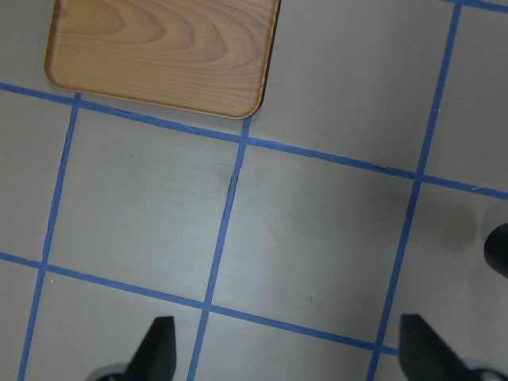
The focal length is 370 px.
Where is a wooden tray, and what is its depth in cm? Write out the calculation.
Position in the image: (159, 44)
Edges: (50, 24), (268, 61)
Apparent size = √((268 − 50)² + (61 − 24)²) = 221 px
True size ≈ 31.2 cm
Distance from the camera = focal length × true size / apparent size = 370 × 31.2 / 221 = 52.2 cm
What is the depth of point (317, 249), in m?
0.504
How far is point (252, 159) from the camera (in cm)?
50.6
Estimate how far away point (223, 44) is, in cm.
50.2
